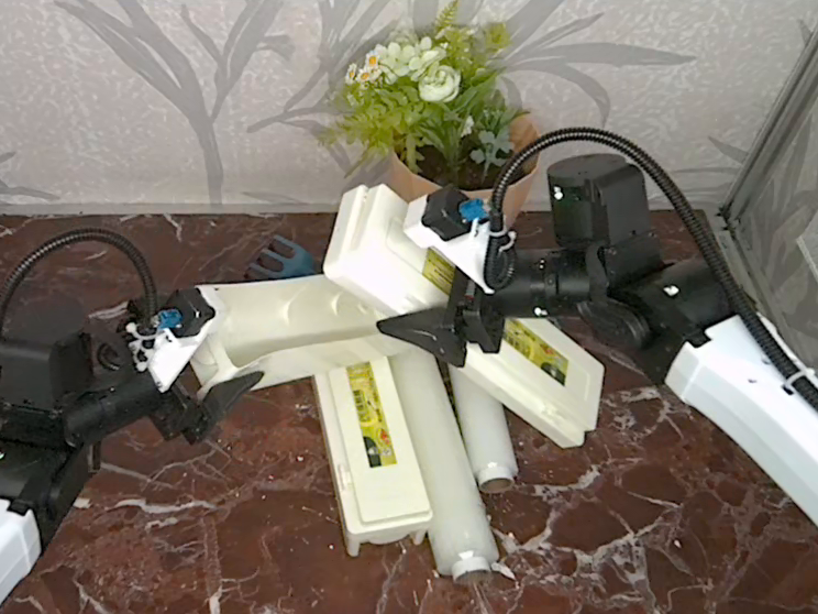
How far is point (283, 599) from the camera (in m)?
0.866
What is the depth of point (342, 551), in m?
0.892
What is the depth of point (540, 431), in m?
0.793
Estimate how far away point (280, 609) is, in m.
0.862
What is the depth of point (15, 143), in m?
1.175
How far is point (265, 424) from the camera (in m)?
1.005
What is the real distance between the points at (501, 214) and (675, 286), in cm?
13.2
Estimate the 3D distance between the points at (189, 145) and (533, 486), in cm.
66.5
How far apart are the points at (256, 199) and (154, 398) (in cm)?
63.2
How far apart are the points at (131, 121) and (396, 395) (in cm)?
54.9
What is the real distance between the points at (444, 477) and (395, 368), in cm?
13.9
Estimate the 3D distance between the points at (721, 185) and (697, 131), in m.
0.120
